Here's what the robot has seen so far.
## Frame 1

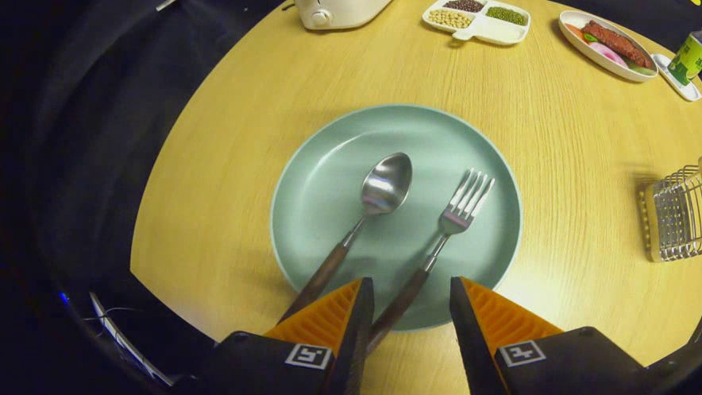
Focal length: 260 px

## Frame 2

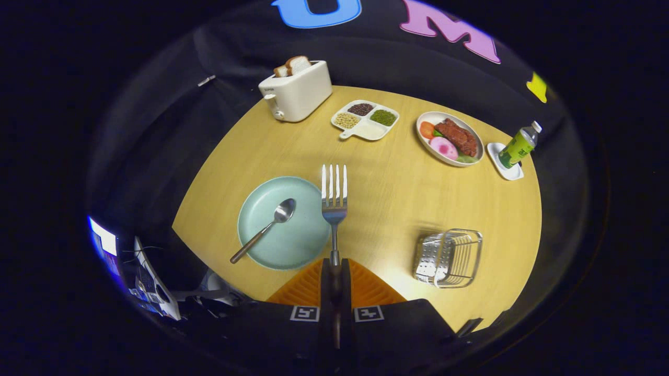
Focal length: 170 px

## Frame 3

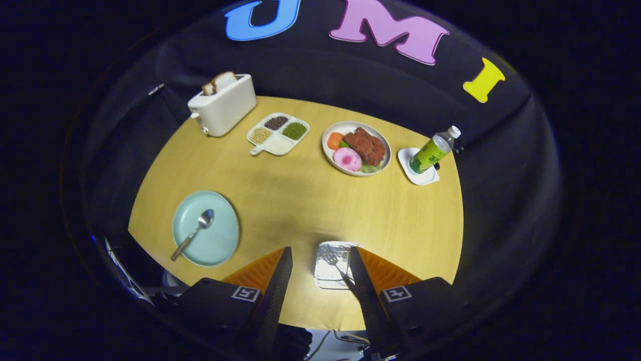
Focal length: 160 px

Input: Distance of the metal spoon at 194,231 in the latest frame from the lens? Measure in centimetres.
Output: 30.0 centimetres
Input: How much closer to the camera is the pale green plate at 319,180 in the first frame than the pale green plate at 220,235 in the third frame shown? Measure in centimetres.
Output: 6.8 centimetres
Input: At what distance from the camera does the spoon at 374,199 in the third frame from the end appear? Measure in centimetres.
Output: 22.1 centimetres
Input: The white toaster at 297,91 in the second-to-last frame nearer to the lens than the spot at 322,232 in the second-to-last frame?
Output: no
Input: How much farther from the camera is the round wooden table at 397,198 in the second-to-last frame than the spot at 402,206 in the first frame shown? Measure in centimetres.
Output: 11.2 centimetres
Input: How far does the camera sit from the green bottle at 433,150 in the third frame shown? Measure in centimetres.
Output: 32.8 centimetres
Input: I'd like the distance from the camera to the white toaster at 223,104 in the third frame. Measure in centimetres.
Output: 35.0 centimetres
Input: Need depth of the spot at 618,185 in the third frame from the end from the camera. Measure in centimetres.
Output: 15.4 centimetres
